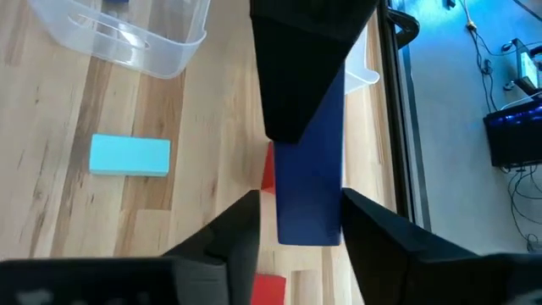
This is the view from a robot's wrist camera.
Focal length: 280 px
In the picture, is the red block seen at (269, 284) further left or further right than the teal block seen at (129, 156)?
[A] left
[B] right
[B] right
gripper goes 30 centimetres forward, fingertips past the red block seen at (269, 284)?
[A] No
[B] Yes
[B] Yes
Which direction in the image, down or up, should the red block seen at (269, 284) be moved toward the teal block seen at (129, 156)?
[A] up
[B] down
[A] up
